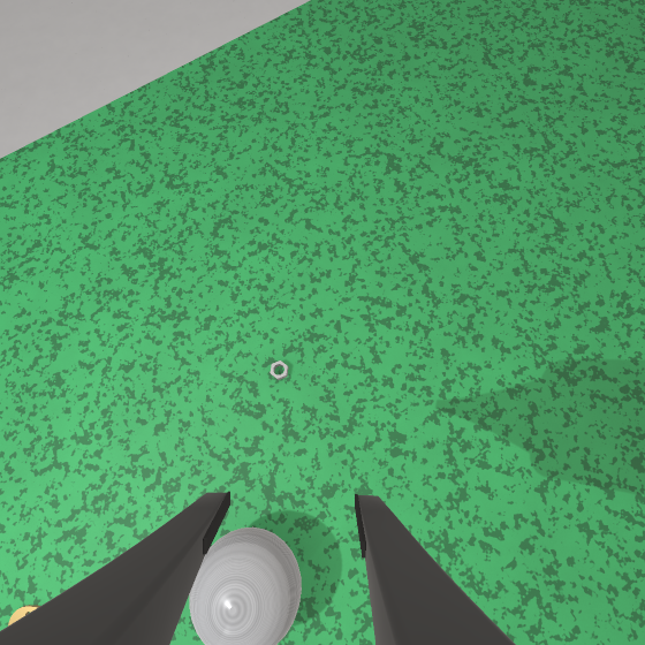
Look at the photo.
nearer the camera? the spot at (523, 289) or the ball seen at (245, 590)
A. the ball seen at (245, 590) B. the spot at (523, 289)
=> A
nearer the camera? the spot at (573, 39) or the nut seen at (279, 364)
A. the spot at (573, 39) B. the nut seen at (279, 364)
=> B
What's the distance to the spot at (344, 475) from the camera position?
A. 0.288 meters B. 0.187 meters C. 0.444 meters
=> A
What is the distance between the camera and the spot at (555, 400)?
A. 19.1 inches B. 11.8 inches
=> B
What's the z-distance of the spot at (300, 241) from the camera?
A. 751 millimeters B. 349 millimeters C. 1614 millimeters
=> B
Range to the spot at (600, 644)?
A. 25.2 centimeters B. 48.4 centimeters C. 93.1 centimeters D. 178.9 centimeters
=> A
